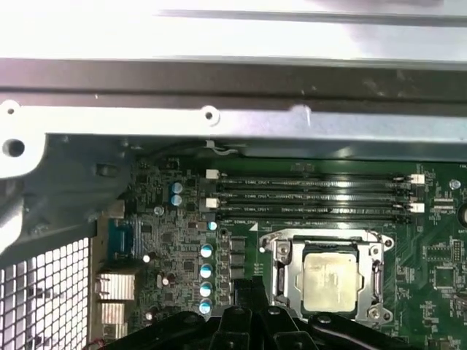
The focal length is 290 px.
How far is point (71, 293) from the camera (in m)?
0.163
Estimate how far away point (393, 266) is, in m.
0.220
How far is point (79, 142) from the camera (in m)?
0.113
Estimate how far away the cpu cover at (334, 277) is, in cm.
21.8
